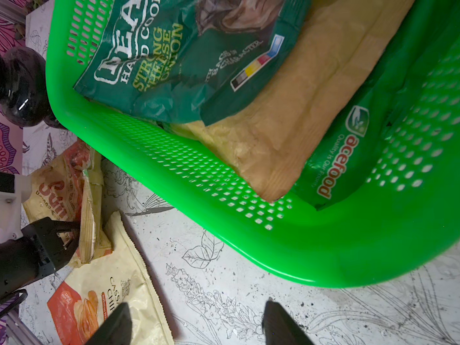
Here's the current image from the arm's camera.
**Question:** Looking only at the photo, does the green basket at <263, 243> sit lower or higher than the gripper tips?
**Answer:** Higher.

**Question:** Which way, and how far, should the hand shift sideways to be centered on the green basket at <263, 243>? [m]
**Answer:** 0.037 m right.

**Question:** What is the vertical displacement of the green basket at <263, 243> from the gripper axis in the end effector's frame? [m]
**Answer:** 0.004 m up.

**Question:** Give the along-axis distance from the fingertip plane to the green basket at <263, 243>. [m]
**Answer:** 0.041 m.

